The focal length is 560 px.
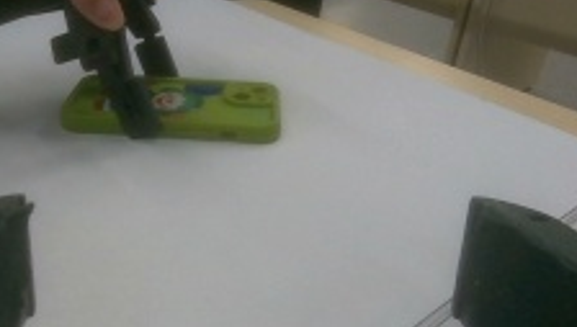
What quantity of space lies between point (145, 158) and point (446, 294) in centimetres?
19.0

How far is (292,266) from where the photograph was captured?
0.908 ft

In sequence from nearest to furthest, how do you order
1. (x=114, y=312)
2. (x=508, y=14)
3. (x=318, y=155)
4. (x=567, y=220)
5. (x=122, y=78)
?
(x=567, y=220) → (x=114, y=312) → (x=122, y=78) → (x=318, y=155) → (x=508, y=14)

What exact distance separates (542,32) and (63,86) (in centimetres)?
158.6

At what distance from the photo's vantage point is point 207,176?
33.8 centimetres

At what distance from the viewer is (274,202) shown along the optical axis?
323 millimetres

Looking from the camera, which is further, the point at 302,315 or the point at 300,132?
the point at 300,132

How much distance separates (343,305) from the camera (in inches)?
10.16

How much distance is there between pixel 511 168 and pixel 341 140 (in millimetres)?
108

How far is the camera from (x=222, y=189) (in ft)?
1.074

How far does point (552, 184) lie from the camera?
375 mm

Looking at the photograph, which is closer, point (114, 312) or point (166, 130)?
point (114, 312)

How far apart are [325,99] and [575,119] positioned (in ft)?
0.705

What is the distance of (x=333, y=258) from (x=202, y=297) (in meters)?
0.072

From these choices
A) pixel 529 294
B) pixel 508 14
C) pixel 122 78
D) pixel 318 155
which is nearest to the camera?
pixel 529 294

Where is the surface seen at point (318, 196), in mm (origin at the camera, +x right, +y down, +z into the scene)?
(16, 20, 332)

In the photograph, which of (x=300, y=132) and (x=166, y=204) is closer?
(x=166, y=204)

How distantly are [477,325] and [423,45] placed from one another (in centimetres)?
200.5

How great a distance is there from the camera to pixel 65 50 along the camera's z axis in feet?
1.087

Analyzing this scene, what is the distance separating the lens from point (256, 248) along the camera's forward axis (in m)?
0.285

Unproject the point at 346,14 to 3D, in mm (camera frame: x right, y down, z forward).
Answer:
(206, -558, 2190)

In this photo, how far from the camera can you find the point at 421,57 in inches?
23.85

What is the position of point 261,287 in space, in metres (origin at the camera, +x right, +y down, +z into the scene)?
(-0.013, 0.058, 0.260)
